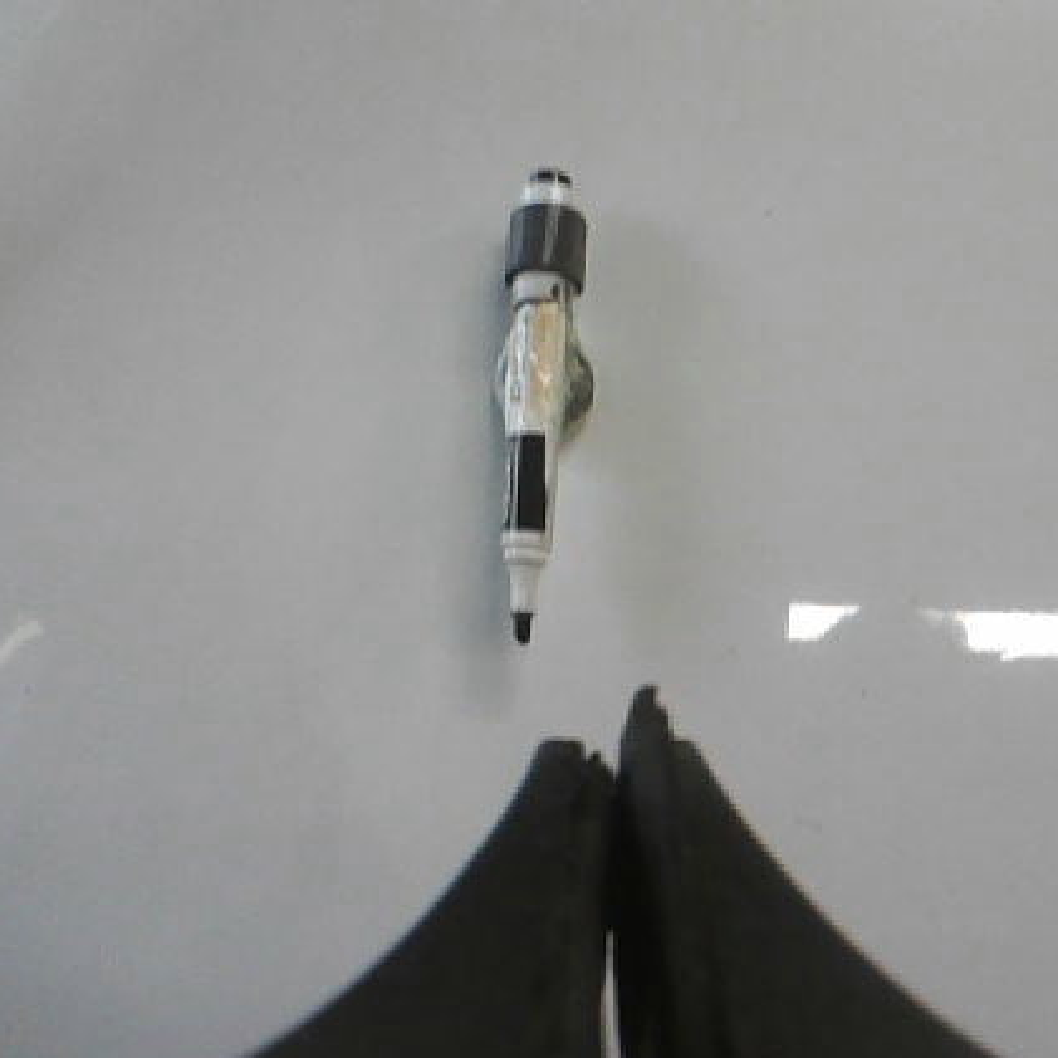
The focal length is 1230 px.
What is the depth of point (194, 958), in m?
0.360
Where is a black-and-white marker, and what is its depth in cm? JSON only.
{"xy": [534, 405], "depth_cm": 35.3}
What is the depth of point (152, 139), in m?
0.403
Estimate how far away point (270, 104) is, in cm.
40.3
